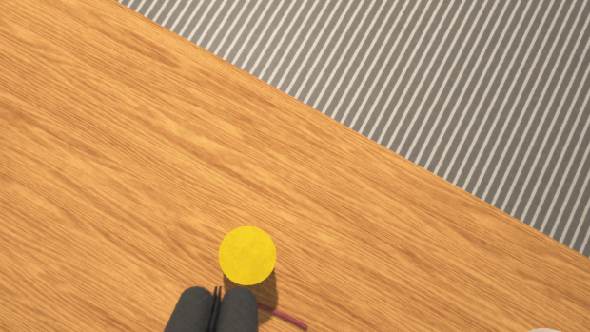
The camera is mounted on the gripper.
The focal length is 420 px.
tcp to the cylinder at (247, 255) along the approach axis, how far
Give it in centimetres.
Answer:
27.9 cm
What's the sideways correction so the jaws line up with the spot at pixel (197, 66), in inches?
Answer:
Left 2.2 in
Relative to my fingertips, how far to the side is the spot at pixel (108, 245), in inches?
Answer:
Left 6.0 in
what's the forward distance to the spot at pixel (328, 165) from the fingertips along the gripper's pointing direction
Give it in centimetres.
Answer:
36.5 cm
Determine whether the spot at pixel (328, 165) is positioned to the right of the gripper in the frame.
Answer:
Yes
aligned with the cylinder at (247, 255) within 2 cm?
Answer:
No
